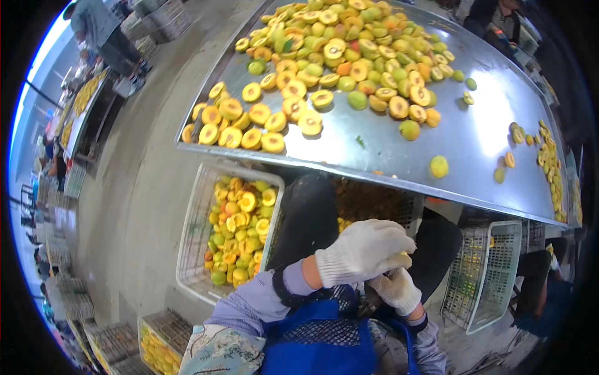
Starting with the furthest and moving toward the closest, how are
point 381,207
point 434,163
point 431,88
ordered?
point 381,207 > point 431,88 > point 434,163

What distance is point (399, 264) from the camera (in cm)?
22.6

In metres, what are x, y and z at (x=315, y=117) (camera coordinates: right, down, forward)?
(0.034, -0.162, 0.481)

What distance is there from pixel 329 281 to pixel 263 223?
1.677ft

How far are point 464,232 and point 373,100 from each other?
74.8cm

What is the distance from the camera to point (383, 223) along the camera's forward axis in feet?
0.900

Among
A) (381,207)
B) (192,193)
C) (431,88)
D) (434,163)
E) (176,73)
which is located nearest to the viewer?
(434,163)

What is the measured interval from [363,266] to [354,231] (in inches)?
2.07

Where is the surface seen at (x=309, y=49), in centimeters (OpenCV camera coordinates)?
(2.1, -41.7, 51.0)

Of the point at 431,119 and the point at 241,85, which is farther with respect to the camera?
the point at 241,85

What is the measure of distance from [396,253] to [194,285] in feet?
2.431

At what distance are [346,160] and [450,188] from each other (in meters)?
0.330

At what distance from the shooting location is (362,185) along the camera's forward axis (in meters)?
0.740

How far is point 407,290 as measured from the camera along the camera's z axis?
23.5cm

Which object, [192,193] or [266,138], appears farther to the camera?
[192,193]

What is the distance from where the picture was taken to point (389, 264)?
0.744 feet

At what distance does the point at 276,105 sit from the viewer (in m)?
0.547

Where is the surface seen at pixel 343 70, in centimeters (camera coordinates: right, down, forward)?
(12.5, -33.7, 51.3)

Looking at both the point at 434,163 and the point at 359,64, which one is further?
the point at 359,64

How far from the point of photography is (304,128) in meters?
0.485

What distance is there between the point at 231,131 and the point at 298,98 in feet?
0.673

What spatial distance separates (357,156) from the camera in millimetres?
490

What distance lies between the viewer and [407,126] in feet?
1.511
